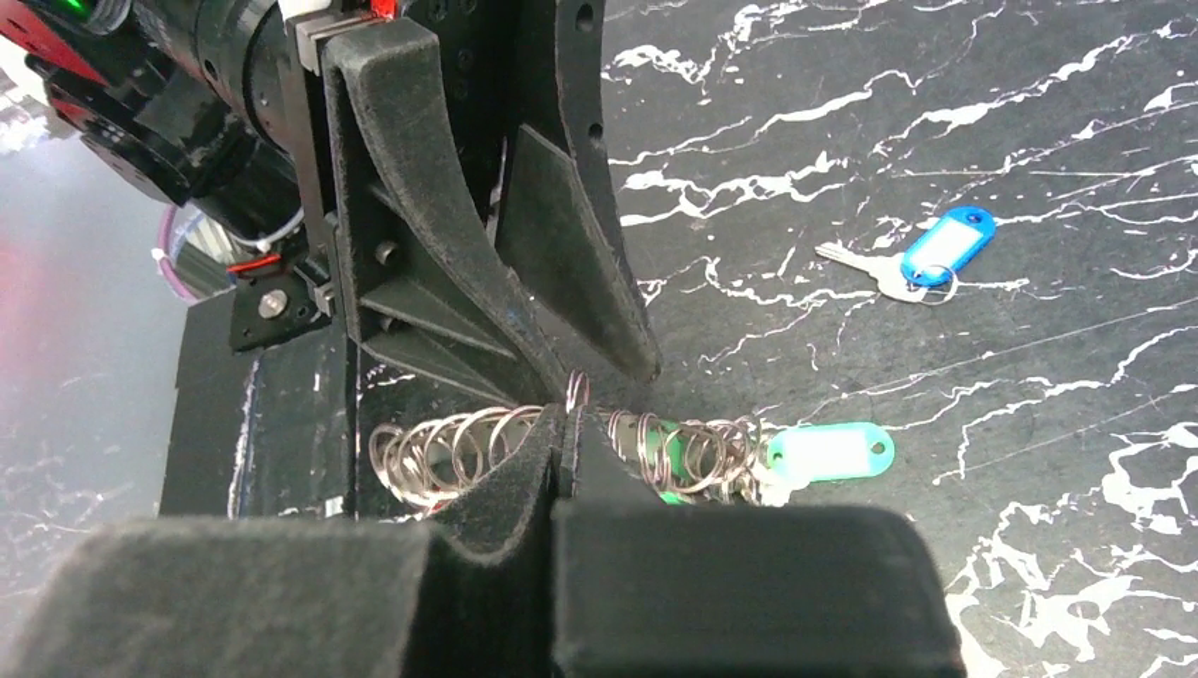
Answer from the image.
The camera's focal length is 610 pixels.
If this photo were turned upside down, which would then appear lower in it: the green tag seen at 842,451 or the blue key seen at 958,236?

the blue key

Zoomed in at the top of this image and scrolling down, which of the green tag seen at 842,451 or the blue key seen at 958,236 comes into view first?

the blue key

